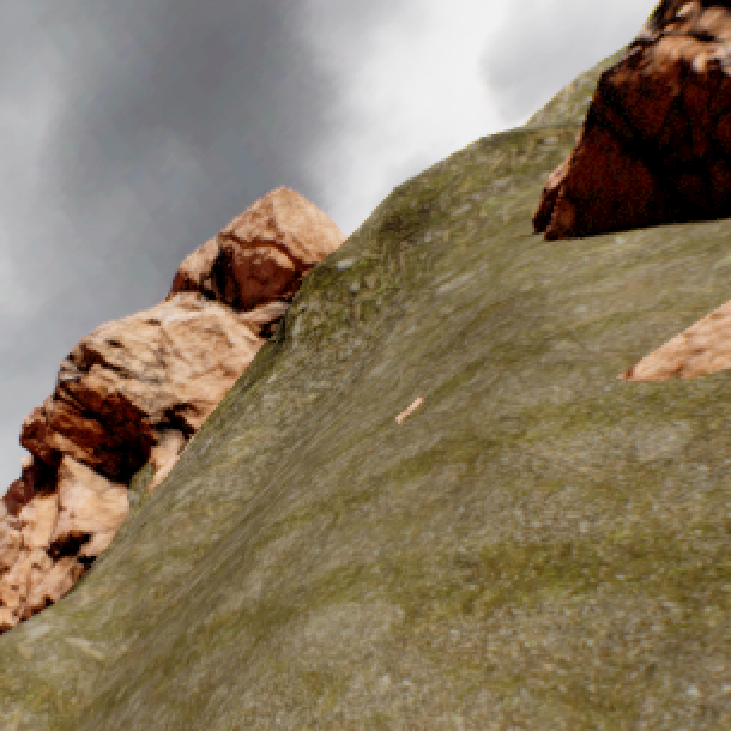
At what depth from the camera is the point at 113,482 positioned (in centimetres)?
4671

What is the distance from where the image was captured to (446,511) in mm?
11534

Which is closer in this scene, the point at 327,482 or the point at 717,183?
the point at 327,482

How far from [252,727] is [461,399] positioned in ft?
27.2

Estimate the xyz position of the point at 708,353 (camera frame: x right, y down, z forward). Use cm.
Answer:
(454, -8, 1161)

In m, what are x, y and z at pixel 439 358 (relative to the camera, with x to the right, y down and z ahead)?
(1.67, -0.08, 19.83)

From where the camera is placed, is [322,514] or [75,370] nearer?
[322,514]

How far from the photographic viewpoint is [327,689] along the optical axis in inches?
349

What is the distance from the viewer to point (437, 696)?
8005 mm

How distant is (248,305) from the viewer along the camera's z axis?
52.2 meters

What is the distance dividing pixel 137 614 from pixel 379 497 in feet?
37.5

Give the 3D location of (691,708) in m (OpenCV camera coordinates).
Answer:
(2.50, 2.74, 6.38)

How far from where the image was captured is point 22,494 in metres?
56.6

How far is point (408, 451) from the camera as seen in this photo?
48.9 ft

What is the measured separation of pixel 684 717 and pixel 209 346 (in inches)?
1766

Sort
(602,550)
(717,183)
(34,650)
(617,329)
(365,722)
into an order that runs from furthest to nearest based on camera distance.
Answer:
(34,650), (717,183), (617,329), (602,550), (365,722)

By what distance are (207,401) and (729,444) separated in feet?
130

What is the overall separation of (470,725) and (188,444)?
3930 cm

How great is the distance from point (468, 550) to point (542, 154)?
31731mm

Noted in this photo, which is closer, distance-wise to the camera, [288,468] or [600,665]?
[600,665]

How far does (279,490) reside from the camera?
20606 mm

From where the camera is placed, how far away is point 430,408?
16598mm

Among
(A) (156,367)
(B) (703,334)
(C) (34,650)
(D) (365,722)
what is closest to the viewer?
(D) (365,722)
